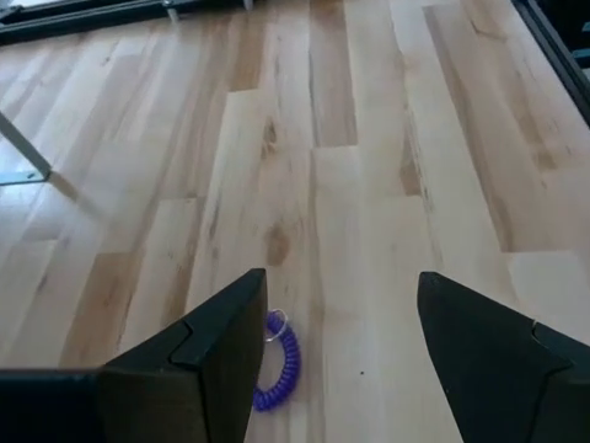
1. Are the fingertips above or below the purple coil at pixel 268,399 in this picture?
above
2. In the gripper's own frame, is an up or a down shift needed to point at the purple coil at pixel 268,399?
down
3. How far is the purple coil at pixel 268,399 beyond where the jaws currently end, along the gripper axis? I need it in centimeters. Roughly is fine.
9 centimeters
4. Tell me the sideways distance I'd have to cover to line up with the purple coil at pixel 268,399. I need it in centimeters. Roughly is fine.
left: 3 centimeters
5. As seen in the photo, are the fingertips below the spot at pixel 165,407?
no
